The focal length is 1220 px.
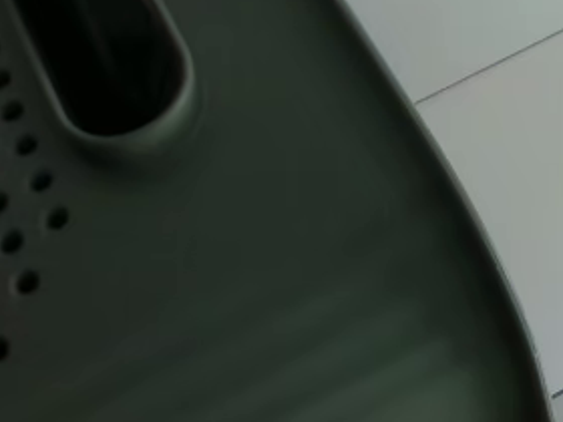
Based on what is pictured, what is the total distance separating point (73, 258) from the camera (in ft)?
0.82

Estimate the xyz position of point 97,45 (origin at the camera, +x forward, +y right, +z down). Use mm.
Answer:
(261, -38, -35)

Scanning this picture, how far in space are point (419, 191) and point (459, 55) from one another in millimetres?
335

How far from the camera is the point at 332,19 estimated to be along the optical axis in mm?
256

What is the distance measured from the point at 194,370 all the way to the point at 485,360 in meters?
0.06

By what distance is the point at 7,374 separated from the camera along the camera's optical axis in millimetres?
245

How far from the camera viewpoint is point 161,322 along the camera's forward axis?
243mm

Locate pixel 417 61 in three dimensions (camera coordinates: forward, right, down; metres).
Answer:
(0.551, 0.061, -0.068)

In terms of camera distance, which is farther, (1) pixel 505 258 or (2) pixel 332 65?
(1) pixel 505 258

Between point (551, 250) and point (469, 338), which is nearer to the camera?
point (469, 338)

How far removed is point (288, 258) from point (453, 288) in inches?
1.29

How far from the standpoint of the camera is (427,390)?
0.25 m

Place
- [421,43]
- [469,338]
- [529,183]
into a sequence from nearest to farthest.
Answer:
[469,338], [421,43], [529,183]

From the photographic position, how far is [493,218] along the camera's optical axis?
2.199 feet

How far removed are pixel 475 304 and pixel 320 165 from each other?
41 mm

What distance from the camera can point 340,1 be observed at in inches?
10.02

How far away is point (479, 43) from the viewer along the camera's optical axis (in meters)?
0.56

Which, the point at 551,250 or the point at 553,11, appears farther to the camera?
the point at 551,250

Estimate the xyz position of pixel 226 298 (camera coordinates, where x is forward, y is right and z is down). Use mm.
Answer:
(242, -11, 17)

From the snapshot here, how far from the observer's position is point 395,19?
0.53m

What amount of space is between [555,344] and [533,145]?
22.3cm

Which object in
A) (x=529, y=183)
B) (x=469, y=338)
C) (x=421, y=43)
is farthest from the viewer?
(x=529, y=183)
